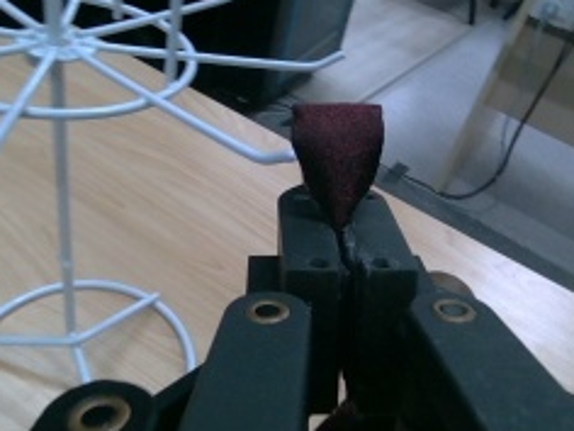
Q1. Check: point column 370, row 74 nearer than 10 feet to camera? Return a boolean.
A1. True

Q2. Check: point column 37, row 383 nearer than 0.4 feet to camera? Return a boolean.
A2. False

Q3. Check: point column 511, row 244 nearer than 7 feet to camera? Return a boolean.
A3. True

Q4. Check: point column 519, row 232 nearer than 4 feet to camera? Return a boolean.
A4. False

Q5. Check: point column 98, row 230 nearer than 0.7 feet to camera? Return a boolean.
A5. False

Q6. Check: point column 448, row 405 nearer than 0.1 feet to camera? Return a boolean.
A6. False

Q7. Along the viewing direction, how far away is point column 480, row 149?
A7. 6.5 feet

